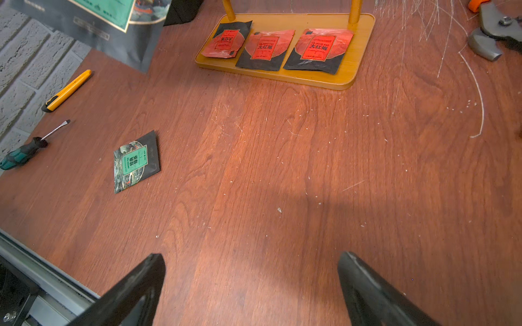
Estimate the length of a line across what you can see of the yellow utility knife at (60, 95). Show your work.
Physical size ~ 15.5 cm
Edges: (44, 111), (89, 69)
Apparent size = sqrt((89 - 44)**2 + (111 - 69)**2) = 62 px
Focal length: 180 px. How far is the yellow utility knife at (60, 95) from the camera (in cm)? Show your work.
Distance from the camera = focal length * physical size / apparent size = 180 * 15.5 / 62 = 45.0 cm
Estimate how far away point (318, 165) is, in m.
0.232
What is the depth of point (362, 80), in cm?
26.3
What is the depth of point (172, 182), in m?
0.284
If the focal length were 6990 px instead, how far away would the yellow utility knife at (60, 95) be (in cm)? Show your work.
Distance from the camera = focal length * physical size / apparent size = 6990 * 15.5 / 62 = 1747.5 cm
